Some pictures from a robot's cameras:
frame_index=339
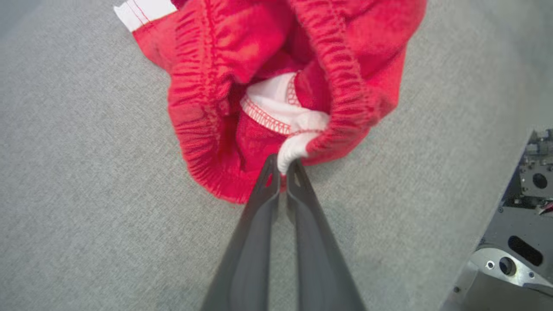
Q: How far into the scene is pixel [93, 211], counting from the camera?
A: 13.0 centimetres
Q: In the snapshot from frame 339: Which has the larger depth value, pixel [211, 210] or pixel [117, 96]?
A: Pixel [117, 96]
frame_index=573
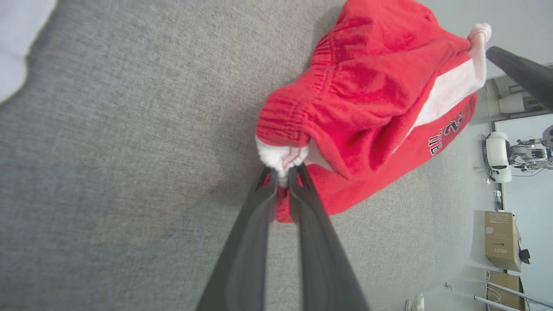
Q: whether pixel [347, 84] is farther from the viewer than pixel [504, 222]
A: No
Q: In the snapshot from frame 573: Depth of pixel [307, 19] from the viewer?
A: 15.1 centimetres
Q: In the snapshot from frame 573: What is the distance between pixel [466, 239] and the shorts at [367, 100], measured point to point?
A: 48.8 centimetres
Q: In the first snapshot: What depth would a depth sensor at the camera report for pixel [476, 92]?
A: 13.9 centimetres
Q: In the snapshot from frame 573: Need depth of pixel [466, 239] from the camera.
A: 41.7 centimetres
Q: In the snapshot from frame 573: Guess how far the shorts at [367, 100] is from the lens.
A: 13.6 centimetres
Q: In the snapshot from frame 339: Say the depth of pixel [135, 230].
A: 12.6 centimetres
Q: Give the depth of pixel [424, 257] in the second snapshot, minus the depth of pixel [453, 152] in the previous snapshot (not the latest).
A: 13.9 centimetres
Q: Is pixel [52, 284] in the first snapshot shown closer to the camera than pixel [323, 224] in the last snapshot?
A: No
